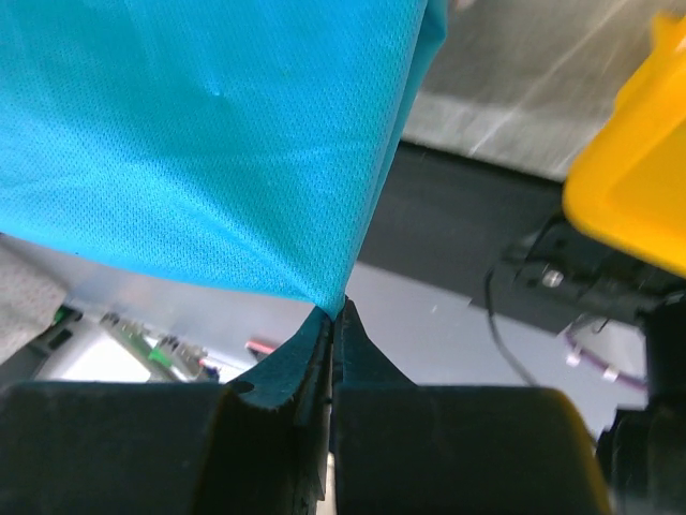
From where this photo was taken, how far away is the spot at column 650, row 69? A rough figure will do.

13cm

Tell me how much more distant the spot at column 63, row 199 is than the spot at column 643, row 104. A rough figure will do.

3cm

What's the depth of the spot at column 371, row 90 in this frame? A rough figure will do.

12cm

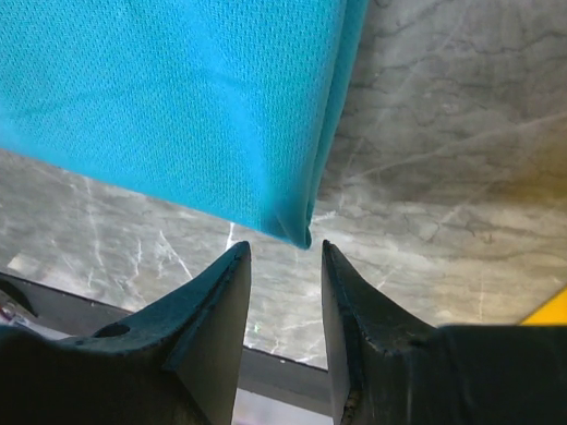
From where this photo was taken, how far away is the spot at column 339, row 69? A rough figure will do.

11cm

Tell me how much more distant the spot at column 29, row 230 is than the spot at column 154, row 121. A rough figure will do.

16cm

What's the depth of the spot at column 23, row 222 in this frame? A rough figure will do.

30cm

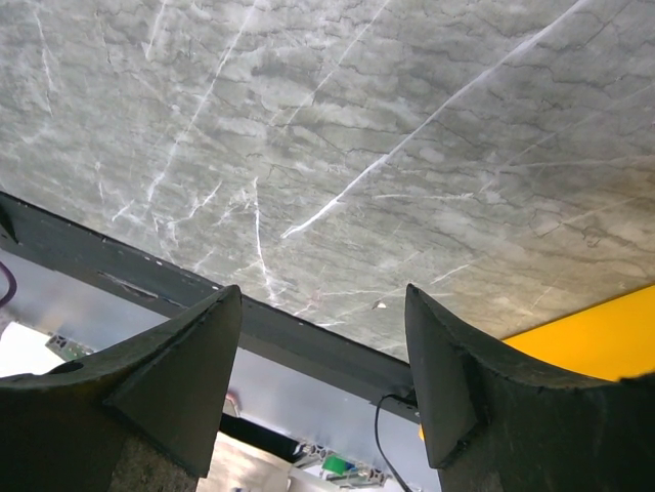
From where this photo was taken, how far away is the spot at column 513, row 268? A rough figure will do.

20cm

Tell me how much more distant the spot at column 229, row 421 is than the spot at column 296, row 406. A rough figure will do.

29cm

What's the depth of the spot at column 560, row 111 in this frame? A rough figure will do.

13cm

